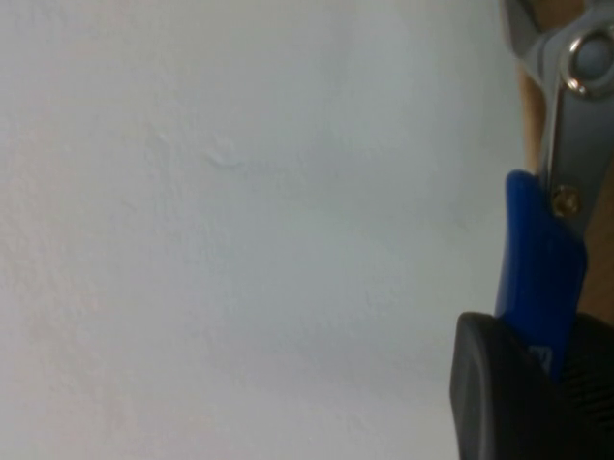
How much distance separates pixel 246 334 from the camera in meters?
0.23

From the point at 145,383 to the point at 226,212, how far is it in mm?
78

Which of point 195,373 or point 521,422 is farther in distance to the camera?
point 195,373

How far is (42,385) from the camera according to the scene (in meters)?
0.24

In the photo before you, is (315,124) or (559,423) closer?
(559,423)

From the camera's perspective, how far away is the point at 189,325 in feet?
0.76

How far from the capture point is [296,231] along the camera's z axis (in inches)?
9.11

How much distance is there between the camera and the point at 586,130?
0.10 m

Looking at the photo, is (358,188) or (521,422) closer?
(521,422)

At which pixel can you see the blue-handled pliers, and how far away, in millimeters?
[545, 260], 105 millimeters

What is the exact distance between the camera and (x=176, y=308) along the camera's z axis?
22.7 centimetres

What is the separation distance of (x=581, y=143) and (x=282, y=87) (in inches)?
5.11

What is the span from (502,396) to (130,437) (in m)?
0.20

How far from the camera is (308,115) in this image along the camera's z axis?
0.725ft

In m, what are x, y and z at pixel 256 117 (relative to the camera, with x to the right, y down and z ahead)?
(-0.018, -0.041, 0.214)

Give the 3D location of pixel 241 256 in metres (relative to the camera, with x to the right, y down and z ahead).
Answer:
(-0.025, 0.010, 0.228)

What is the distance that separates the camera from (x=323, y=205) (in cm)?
23.3

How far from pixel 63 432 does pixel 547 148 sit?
22.3cm
